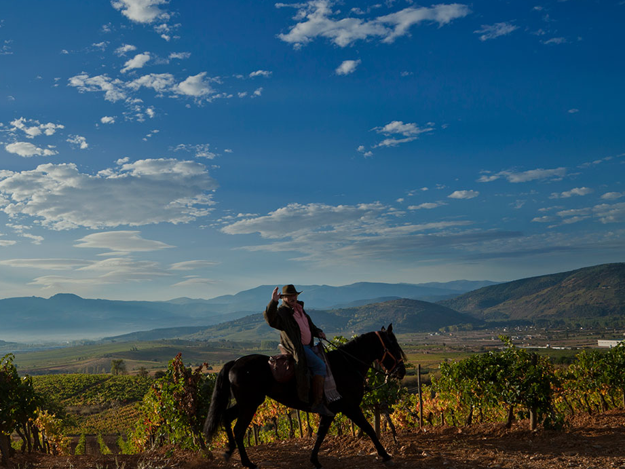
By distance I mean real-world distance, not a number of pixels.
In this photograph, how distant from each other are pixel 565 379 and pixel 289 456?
7.75 m

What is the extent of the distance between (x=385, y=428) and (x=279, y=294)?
19.1ft

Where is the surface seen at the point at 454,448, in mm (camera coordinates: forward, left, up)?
(10413, -2760, -4245)

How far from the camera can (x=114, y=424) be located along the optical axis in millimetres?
57289

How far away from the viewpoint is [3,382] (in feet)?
35.1

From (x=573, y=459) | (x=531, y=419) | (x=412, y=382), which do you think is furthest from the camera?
(x=412, y=382)

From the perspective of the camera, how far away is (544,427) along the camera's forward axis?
36.6 ft

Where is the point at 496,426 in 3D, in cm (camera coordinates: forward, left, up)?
(1195, -410, -435)

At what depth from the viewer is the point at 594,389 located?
15.2 metres

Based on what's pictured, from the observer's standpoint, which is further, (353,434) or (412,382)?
(412,382)

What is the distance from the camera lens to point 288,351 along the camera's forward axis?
9446 millimetres

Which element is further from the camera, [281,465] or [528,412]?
[528,412]

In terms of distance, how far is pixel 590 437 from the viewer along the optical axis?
34.8 ft

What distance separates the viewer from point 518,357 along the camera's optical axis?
1206 centimetres

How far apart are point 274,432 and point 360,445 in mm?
14063

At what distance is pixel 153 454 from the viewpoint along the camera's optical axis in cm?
1058

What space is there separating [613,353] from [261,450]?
8973 mm

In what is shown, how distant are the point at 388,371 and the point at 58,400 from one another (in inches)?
3180

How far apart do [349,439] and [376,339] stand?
260cm

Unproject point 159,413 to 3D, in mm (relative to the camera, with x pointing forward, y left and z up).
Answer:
(11733, 3695, -4279)

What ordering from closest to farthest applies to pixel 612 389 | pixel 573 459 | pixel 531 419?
pixel 573 459 → pixel 531 419 → pixel 612 389

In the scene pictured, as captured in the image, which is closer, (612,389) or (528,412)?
(528,412)

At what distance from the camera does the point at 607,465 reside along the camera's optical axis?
8693 mm
